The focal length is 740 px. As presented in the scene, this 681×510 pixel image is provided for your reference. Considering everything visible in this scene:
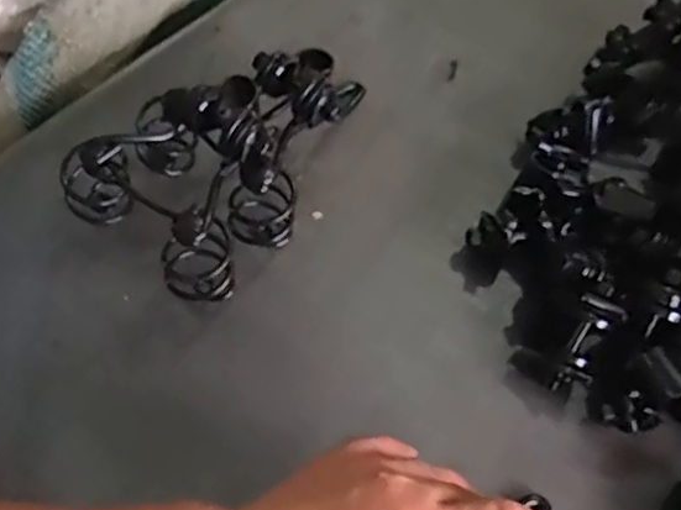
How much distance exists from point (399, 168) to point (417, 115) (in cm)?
5.4

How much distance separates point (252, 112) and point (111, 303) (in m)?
0.151

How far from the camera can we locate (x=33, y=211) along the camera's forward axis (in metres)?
0.495

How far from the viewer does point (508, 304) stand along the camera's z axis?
20.32 inches

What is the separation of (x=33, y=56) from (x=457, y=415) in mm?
438

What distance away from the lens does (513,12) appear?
660mm

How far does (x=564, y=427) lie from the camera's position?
0.470 metres

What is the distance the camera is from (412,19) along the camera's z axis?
2.102 feet

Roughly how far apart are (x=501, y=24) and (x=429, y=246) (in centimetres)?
22.6

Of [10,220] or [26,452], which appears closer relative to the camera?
[26,452]

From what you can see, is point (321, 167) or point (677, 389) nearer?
point (677, 389)

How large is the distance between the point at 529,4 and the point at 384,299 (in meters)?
0.310

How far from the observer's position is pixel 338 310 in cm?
49.5

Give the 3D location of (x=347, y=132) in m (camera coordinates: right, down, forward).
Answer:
(0.004, -0.093, 0.583)

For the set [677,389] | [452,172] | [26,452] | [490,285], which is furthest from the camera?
[452,172]

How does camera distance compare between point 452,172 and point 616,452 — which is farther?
point 452,172

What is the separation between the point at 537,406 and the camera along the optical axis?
0.475 m

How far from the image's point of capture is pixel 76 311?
454 millimetres

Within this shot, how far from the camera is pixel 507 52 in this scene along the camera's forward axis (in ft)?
2.105

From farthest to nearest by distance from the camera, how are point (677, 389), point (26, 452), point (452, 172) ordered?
point (452, 172) > point (677, 389) > point (26, 452)

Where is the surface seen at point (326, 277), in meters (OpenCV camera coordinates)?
(-0.010, 0.015, 0.508)

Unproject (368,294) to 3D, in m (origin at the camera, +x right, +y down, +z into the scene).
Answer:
(0.018, 0.027, 0.509)

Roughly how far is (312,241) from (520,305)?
14.4 cm
